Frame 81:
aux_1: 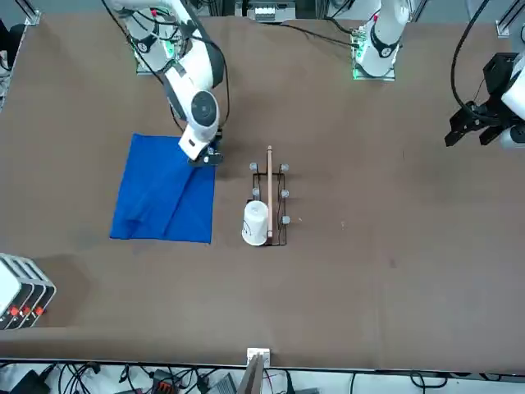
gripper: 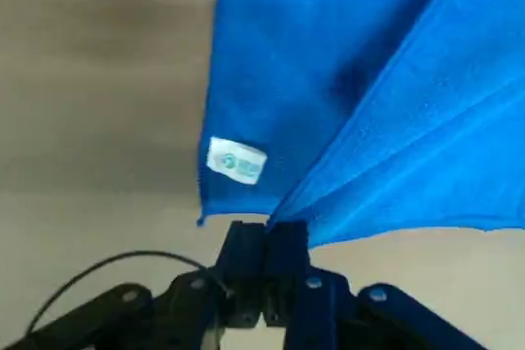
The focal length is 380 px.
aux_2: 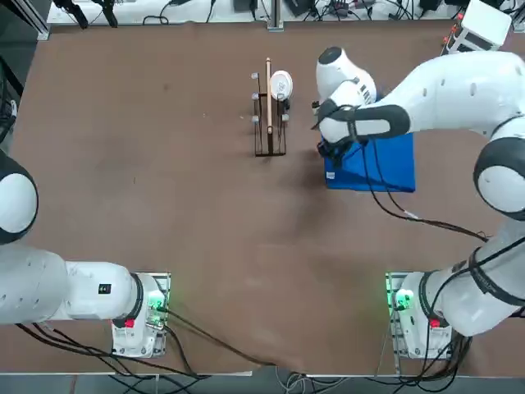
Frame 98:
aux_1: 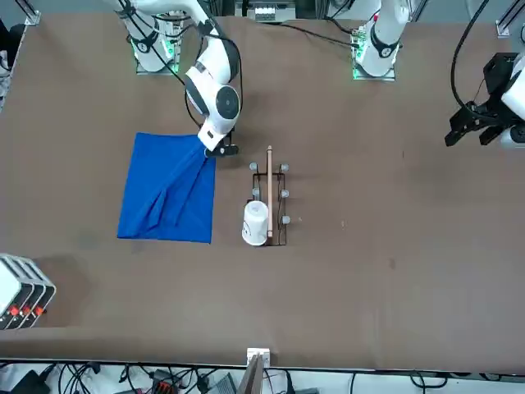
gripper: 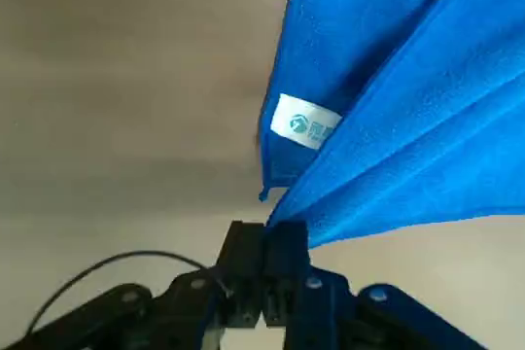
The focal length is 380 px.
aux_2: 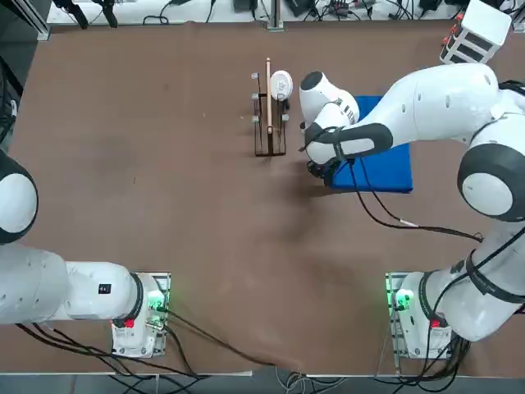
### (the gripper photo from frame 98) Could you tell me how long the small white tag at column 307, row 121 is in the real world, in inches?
It's about 1.2 inches long.

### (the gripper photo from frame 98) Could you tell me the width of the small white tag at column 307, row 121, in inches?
It's about 0.9 inches across.

